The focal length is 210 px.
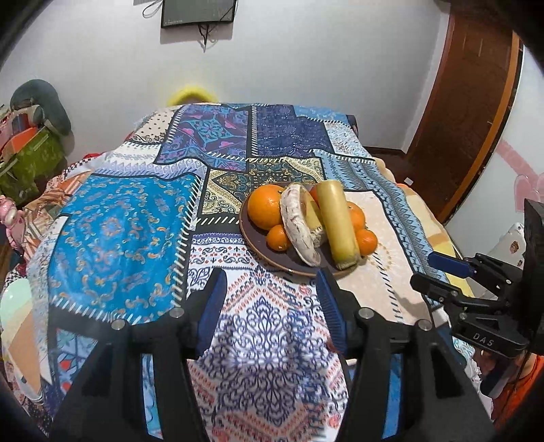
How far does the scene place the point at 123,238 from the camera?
226 millimetres

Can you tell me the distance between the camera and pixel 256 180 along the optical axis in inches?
15.32

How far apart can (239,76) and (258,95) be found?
186 mm

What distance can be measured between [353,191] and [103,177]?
495mm

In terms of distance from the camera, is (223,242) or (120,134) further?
(120,134)

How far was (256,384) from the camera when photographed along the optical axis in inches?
6.22

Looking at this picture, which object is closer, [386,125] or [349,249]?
[349,249]

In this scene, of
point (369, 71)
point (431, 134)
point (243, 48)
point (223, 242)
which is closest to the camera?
point (223, 242)

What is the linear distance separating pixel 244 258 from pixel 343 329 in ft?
0.653

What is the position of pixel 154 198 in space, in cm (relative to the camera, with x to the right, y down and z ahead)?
(-18.5, -3.2, 29.1)

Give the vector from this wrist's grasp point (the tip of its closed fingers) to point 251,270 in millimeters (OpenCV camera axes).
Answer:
(-26, 27, 117)

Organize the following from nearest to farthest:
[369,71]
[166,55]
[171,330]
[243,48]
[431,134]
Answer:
[171,330]
[166,55]
[243,48]
[369,71]
[431,134]

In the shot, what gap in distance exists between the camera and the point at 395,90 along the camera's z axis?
1.368 metres

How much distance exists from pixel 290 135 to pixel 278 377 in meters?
0.495

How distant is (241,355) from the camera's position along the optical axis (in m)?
0.180

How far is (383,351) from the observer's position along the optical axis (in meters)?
0.051

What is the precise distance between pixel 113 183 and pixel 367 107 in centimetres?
182.9

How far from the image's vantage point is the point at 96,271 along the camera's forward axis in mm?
189

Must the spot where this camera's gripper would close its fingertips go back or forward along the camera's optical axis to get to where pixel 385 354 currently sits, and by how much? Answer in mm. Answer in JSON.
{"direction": "back", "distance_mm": 81}

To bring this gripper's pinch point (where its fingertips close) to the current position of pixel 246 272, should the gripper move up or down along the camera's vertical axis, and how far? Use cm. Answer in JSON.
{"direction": "down", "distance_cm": 2.9}

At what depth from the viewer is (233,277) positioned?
0.236 metres

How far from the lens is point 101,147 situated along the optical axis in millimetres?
1001

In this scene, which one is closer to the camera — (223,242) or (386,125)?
(223,242)

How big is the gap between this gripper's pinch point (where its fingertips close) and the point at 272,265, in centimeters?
13.4

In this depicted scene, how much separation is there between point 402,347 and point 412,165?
2384 mm

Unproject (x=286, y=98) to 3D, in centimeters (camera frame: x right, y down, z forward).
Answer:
(9.7, -82.5, 125.3)

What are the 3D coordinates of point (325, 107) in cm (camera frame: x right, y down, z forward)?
(39.6, -84.2, 137.8)
